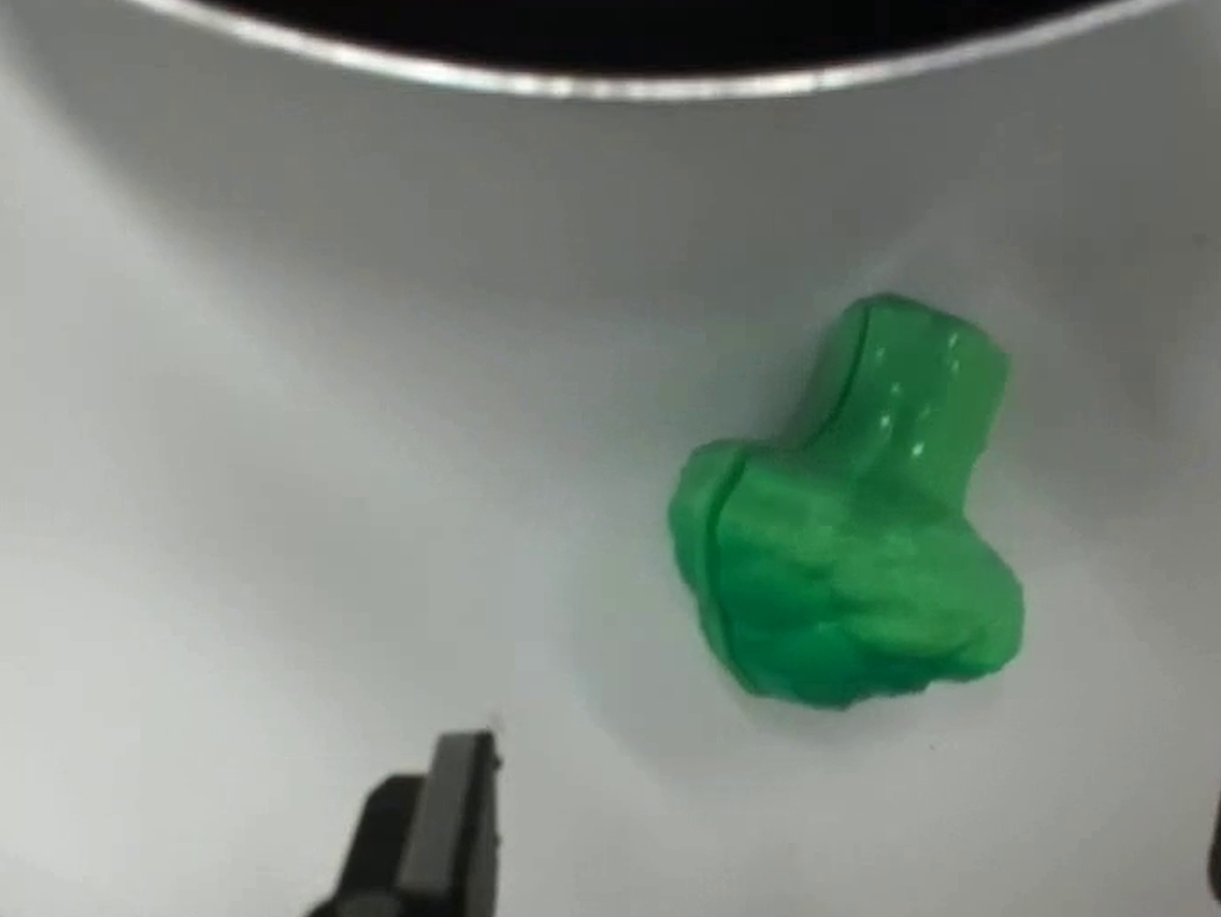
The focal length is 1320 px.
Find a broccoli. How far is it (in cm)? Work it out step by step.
Pixel: (834, 537)
Edges: (830, 327), (855, 703)
Apparent size = √((855 - 830)² + (703 - 327)²) = 377 px
True size ≈ 5.6 cm
Depth = focal length · true size / apparent size = 1320 · 5.6 / 377 = 19.6 cm
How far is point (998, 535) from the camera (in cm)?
22.8
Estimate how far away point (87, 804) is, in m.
0.26
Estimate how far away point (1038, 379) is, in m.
0.22
